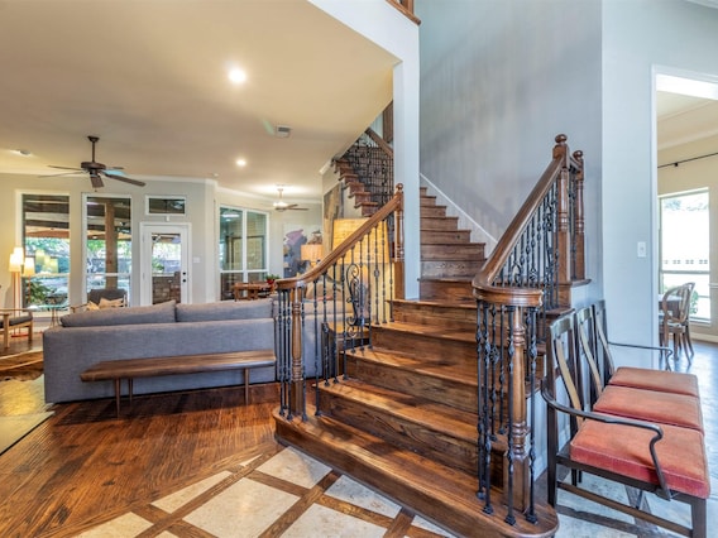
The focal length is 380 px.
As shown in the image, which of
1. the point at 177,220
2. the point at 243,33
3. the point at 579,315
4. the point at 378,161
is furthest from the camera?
the point at 177,220

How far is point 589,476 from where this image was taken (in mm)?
2173

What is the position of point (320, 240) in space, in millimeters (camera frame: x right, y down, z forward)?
(-1050, -771, 10260)

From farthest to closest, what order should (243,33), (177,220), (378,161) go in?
(177,220), (378,161), (243,33)

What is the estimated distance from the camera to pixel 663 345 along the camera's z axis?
14.2ft

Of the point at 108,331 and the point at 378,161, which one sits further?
the point at 378,161

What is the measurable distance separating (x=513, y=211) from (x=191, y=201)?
6.62m

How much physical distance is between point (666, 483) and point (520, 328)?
2.44 ft

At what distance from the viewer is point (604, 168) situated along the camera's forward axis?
286cm

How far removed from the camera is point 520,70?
356 centimetres

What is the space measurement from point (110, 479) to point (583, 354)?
2.90 metres

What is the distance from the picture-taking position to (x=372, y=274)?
4.25m

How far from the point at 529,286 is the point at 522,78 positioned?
86.4 inches

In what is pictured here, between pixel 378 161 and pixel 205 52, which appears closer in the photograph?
pixel 205 52

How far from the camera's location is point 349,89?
3872mm

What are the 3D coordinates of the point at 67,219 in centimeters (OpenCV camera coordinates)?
(-570, -98, 734)

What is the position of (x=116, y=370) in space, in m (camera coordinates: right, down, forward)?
(-1.97, 0.83, 3.06)

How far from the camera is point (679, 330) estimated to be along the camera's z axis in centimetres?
436

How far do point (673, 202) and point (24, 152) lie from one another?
10218 millimetres

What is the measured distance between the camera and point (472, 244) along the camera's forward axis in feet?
13.0

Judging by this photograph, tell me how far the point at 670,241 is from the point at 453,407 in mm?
6164

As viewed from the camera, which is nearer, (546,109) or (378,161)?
(546,109)

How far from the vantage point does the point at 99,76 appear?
3424mm
